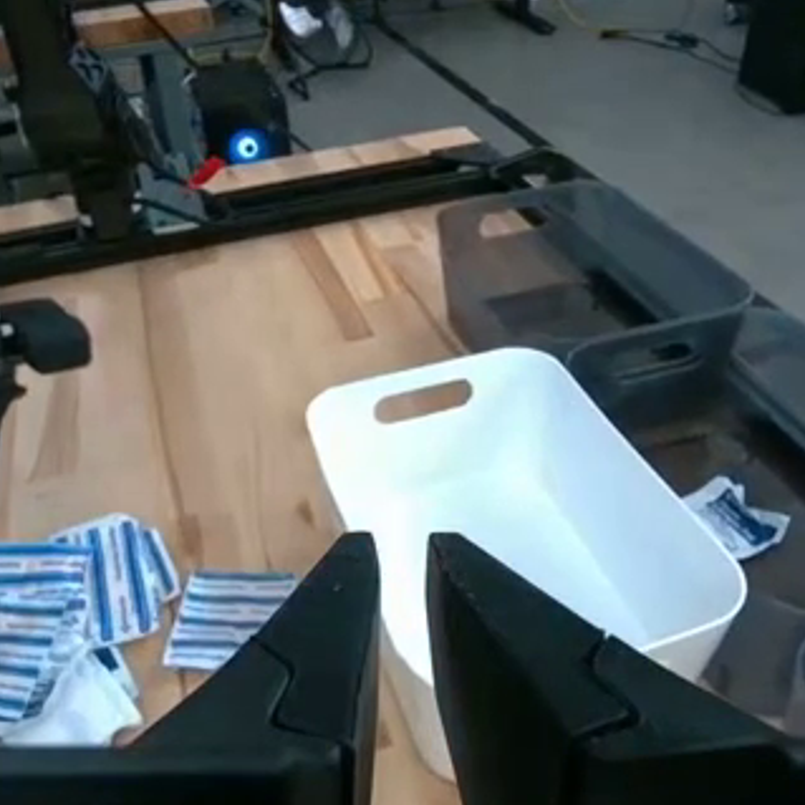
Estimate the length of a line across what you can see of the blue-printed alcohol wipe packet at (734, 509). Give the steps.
Physical size ≈ 4.7 cm
Edges: (710, 483), (768, 546)
Apparent size = sqrt((768 - 710)^2 + (546 - 483)^2) = 86 px
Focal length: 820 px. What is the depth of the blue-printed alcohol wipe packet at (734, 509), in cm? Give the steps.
Distance = focal length * physical size / apparent size = 820 * 4.7 / 86 = 44.8 cm
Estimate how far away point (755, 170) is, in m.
2.795
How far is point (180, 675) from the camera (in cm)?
40.0
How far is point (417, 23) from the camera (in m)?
4.464
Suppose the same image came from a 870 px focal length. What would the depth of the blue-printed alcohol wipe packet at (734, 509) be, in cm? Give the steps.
Distance = focal length * physical size / apparent size = 870 * 4.7 / 86 = 47.5 cm
